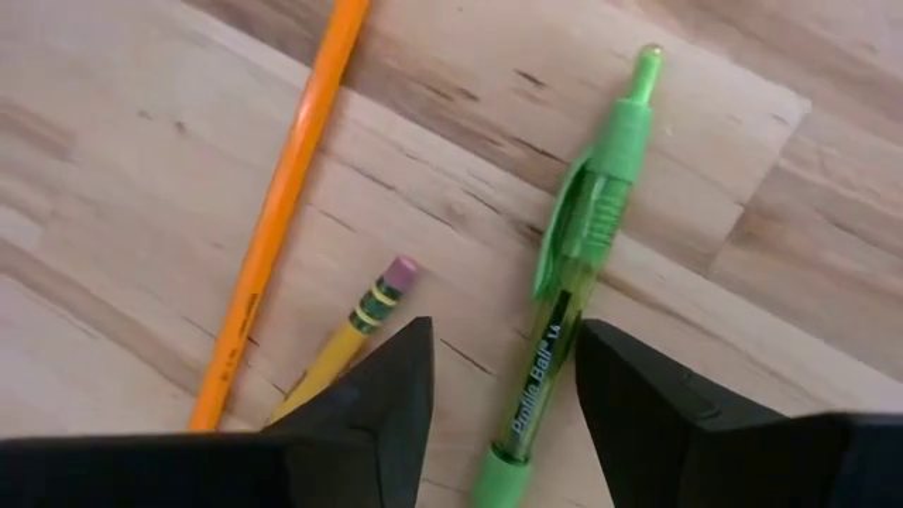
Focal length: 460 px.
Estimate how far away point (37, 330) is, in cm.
10.1
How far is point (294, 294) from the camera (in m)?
0.096
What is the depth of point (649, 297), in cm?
8.6
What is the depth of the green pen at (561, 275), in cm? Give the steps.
Physical size ≈ 1.1 cm
Edges: (536, 266), (593, 287)
Size in pixels = sqrt((593 - 536)^2 + (287 - 266)^2) = 61 px
Distance from the camera = focal length * physical size / size in pixels = 460 * 1.1 / 61 = 8.3 cm
